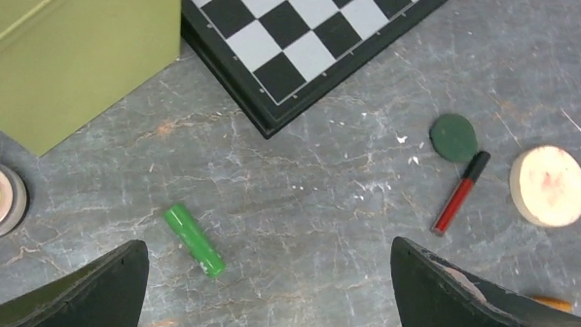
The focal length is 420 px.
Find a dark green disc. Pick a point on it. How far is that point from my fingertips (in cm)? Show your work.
Where the fingertips would meet: at (267, 249), depth ≈ 14.9 cm
Dark green disc: at (453, 141), depth ≈ 43.0 cm
Forward = object depth - fingertip depth = 43.0 - 14.9 = 28.1 cm
Right of the fingertips ≈ 18.7 cm
Down from the fingertips ≈ -7.5 cm
Distance = sqrt(forward^2 + right^2 + down^2) = sqrt(28.1^2 + 18.7^2 + (-7.5)^2) = 34.6 cm
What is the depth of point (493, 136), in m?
0.450
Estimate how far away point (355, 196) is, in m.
0.405
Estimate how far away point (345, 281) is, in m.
0.392
